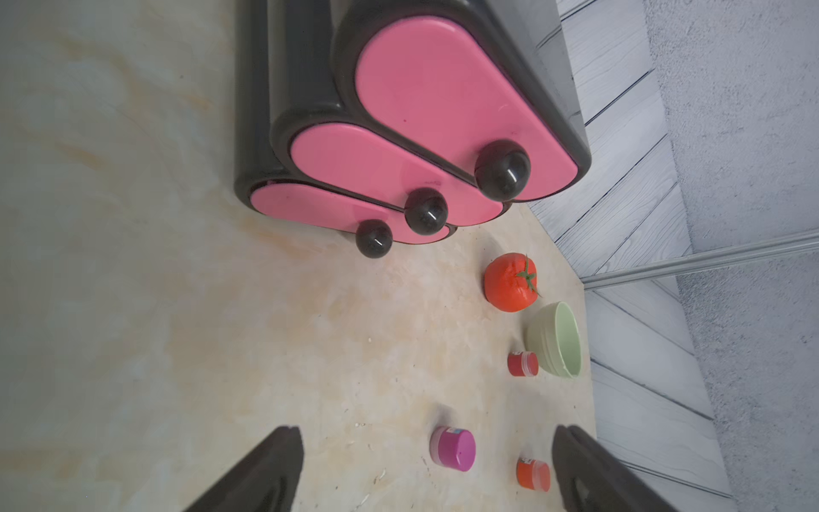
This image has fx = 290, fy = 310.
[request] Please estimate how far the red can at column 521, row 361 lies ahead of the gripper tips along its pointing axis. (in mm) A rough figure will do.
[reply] 248
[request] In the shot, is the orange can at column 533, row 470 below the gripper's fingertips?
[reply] yes
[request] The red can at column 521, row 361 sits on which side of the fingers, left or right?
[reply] right
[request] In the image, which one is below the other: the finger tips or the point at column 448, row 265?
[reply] the finger tips
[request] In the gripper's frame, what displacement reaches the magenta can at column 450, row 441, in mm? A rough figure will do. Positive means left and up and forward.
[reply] [-32, -173, 111]
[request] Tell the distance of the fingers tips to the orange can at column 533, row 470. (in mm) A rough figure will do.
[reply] 367
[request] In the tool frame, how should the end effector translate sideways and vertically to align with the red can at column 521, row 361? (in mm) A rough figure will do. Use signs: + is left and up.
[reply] [-150, -210]
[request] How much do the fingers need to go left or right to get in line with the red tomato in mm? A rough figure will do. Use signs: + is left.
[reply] -121
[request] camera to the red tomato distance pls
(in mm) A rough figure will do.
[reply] 373
